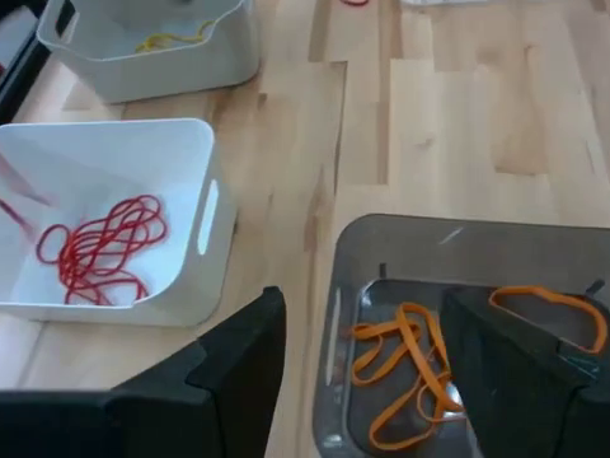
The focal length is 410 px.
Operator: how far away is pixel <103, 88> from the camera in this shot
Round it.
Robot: 42 centimeters
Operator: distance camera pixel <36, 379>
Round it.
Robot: 31 centimeters
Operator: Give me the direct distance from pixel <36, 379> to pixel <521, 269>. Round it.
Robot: 36 centimeters
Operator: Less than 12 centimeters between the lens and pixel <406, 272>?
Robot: no
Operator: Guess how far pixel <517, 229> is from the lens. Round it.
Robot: 23 centimeters
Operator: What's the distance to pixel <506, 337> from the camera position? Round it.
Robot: 7 centimeters
